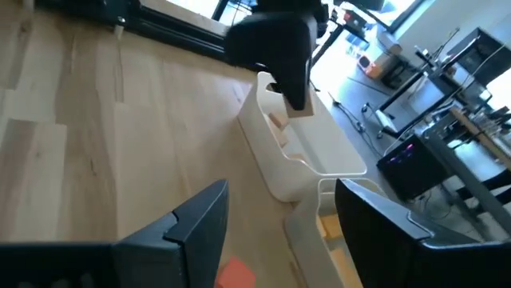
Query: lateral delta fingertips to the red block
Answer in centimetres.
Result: left 3.6 centimetres
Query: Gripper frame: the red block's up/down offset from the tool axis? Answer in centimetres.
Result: down 13.1 centimetres
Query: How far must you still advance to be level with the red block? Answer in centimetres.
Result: 7.9 centimetres
